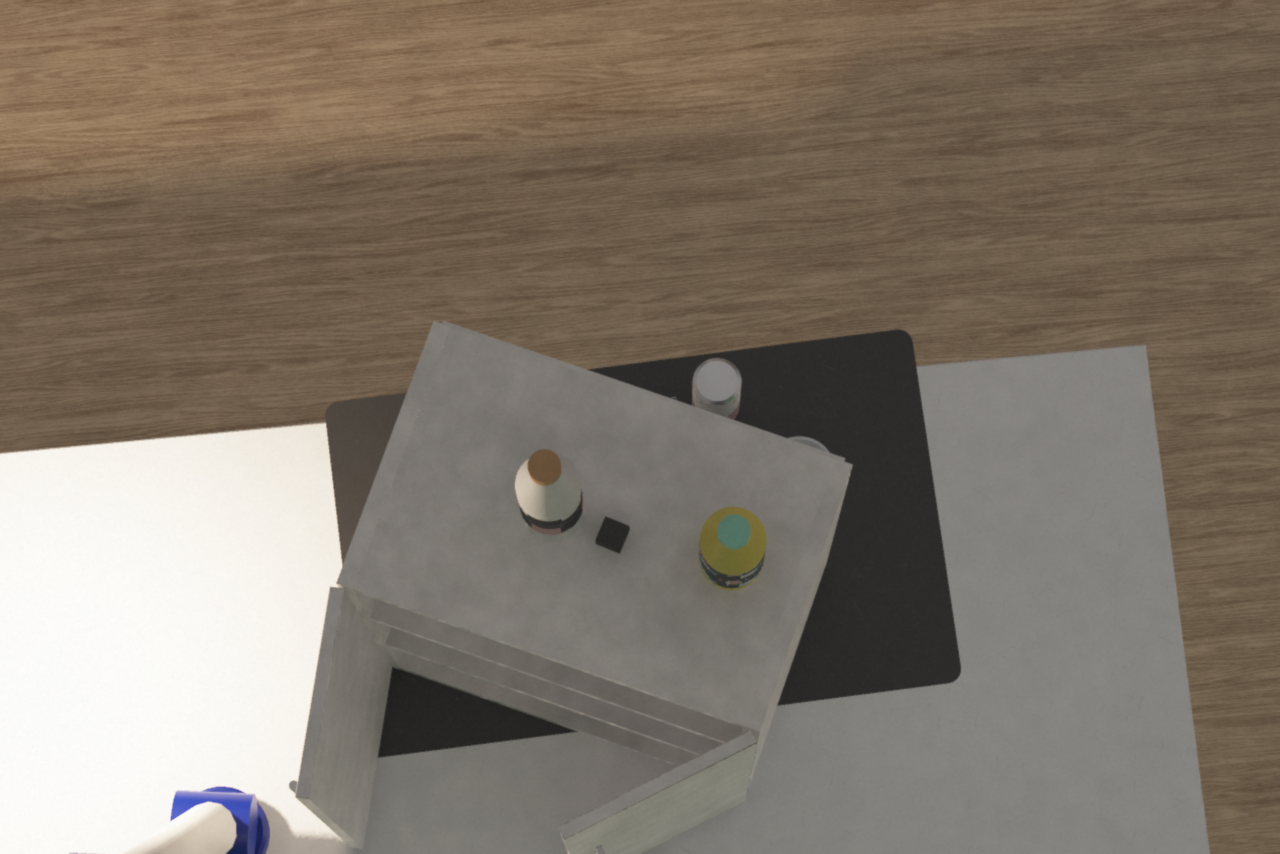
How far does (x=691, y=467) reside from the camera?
11.085 feet

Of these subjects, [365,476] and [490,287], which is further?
[490,287]

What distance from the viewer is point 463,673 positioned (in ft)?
12.848

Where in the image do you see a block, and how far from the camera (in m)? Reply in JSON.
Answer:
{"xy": [612, 535], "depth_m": 3.341}

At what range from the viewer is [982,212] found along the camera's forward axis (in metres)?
4.666

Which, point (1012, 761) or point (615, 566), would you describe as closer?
point (615, 566)

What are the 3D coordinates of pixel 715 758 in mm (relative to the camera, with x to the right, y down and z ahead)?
(71, 311, 3324)

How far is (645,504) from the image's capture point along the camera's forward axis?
3372mm

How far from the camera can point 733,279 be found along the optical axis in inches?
183.14

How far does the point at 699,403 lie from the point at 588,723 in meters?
0.373

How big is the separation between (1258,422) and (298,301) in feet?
4.142

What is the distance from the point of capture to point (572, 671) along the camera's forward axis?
353.3 centimetres

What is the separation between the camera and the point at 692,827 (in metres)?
3.898

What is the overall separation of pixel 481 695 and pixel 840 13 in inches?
49.32

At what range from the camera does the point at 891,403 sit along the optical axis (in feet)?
13.087

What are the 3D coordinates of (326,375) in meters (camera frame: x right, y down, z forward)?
(-0.409, -0.067, 4.632)

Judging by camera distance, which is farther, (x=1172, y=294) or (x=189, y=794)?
(x=1172, y=294)

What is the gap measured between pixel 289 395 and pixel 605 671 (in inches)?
54.37

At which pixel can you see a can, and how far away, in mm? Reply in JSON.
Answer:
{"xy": [717, 387], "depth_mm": 3857}
